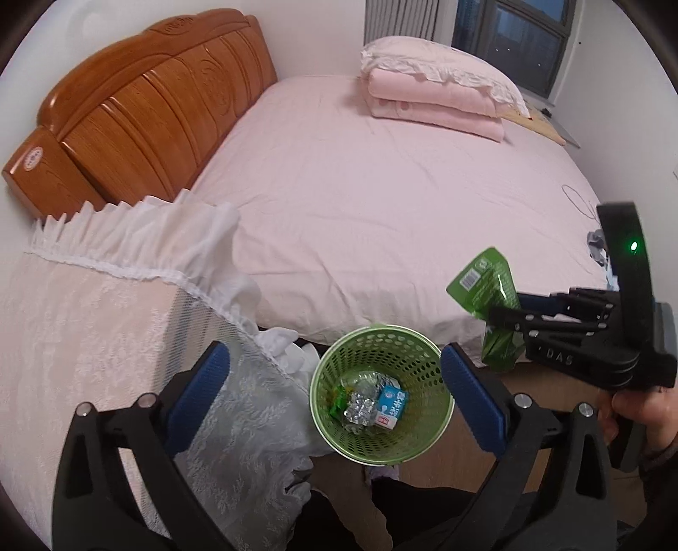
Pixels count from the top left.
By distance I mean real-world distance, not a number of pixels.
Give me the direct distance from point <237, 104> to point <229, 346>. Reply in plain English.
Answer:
Best guess: 42.9 inches.
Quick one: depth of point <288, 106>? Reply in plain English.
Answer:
Depth: 40.1 inches.
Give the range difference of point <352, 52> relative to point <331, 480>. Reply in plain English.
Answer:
By about 15.3 inches.
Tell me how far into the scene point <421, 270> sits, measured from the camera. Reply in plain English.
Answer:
About 22.5 inches from the camera.
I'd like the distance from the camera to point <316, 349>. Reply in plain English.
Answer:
The camera is 23.8 inches from point <316, 349>.
